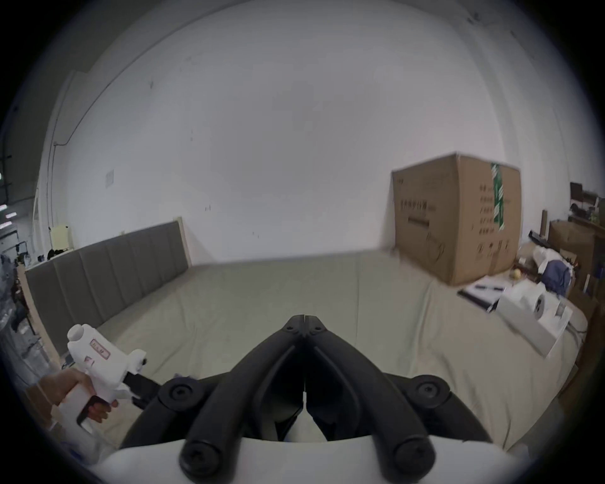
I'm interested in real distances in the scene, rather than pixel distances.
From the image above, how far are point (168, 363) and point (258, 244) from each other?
0.91 metres

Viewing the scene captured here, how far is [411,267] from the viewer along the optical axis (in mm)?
772

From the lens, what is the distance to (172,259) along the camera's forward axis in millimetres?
1009

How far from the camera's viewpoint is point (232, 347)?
40.9 centimetres

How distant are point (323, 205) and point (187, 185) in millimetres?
984

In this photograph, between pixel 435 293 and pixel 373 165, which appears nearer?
pixel 435 293

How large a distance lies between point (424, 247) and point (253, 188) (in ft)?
3.41

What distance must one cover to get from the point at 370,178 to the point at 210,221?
43.76 inches

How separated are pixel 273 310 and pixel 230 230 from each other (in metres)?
0.77

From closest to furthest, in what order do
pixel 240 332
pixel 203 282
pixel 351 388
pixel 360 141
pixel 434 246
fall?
pixel 351 388, pixel 240 332, pixel 434 246, pixel 203 282, pixel 360 141

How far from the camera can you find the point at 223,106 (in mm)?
954

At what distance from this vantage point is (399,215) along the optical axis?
1001 millimetres

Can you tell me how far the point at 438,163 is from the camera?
0.53 metres

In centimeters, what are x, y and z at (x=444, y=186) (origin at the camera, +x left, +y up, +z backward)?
(-55.0, 21.8, -53.0)

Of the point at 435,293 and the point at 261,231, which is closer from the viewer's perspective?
the point at 435,293

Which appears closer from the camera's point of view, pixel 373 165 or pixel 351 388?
pixel 351 388

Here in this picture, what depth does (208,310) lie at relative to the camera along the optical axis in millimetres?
592

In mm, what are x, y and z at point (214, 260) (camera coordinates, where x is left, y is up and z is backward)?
(646, -132, -1216)

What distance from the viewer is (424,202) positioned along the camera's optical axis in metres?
0.69

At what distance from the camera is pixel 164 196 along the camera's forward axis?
1.12 meters

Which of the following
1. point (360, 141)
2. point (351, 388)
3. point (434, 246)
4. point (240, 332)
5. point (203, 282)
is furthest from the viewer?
point (360, 141)

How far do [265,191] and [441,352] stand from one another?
1144 millimetres

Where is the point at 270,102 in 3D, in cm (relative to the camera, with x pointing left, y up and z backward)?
(20.8, 92.1, -94.1)
